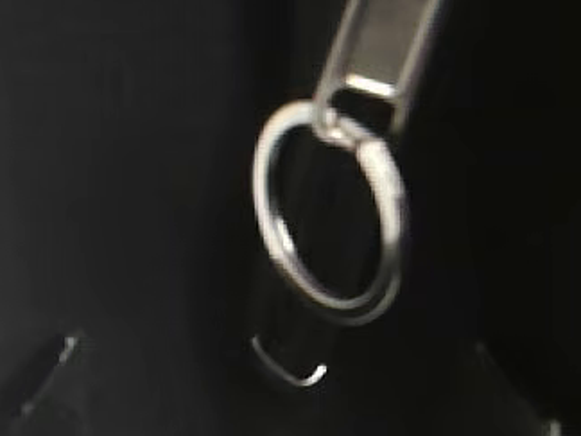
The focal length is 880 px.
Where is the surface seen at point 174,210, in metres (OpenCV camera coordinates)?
(-0.013, -0.001, 0.099)

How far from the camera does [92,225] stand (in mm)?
102

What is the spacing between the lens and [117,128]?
0.307ft

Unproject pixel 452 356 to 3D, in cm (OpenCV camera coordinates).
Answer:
(1.8, 1.5, 10.0)

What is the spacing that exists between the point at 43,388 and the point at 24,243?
0.060ft

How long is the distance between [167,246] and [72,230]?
1.2 centimetres

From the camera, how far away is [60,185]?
0.328 feet

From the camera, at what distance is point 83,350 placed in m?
0.112

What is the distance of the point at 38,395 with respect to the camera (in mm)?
98

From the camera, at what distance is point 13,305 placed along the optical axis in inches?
4.51

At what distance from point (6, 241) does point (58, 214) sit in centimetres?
1.0

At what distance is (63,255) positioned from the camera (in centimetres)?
10.6

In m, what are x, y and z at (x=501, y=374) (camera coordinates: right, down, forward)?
(0.023, 0.017, 0.098)

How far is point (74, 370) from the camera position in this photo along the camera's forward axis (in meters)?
0.107

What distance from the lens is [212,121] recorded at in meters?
0.092
